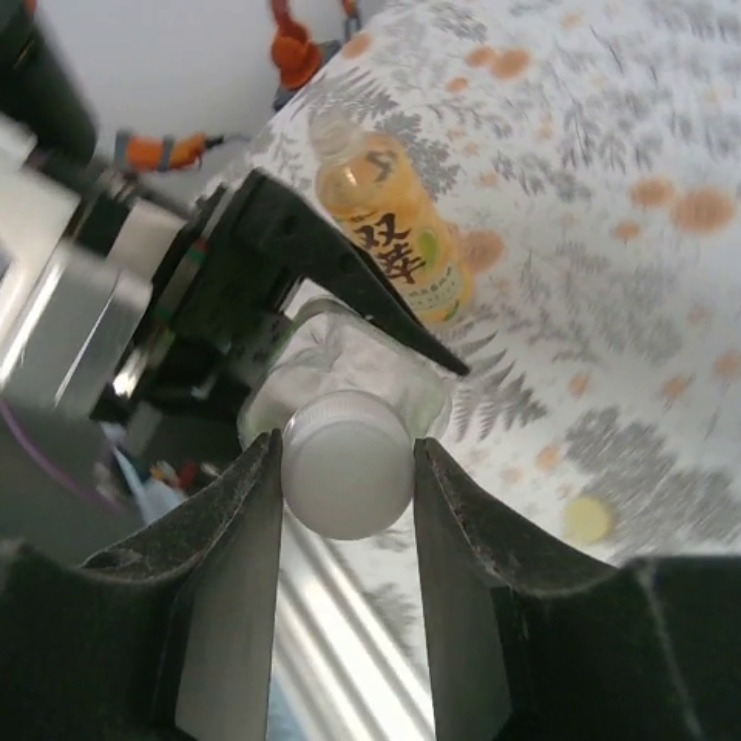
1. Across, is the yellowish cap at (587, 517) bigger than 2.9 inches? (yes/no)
no
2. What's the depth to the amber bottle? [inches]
15.6
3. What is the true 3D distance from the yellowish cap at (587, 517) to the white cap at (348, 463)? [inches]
12.3
